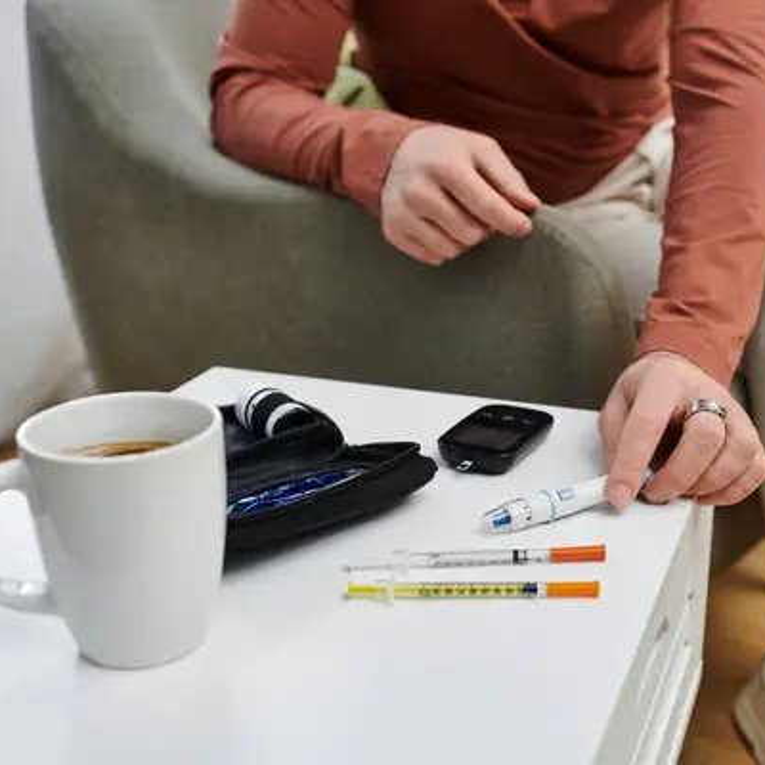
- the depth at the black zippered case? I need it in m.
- It's about 1.100 metres away.
